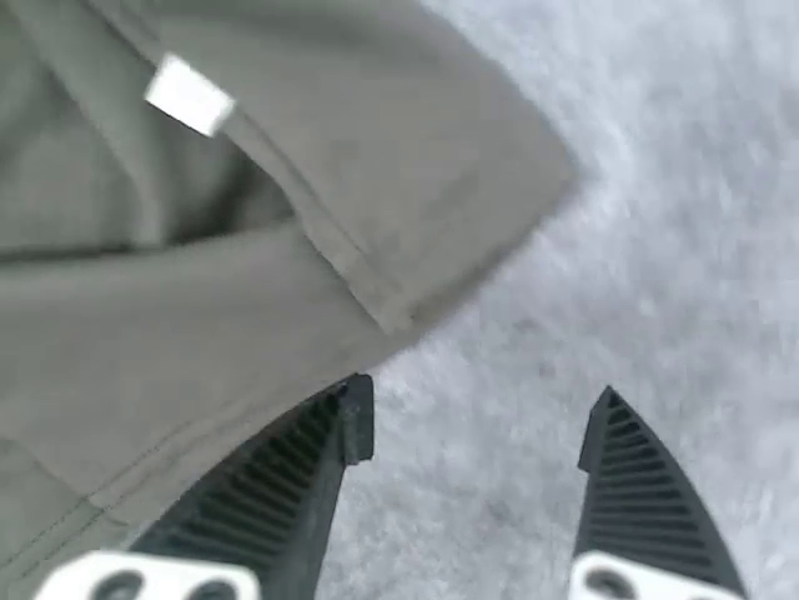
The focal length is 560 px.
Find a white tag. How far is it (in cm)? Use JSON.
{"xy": [189, 95], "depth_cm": 14.3}
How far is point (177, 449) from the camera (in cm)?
17.6
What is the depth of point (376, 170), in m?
0.153
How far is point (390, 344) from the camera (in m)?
0.176
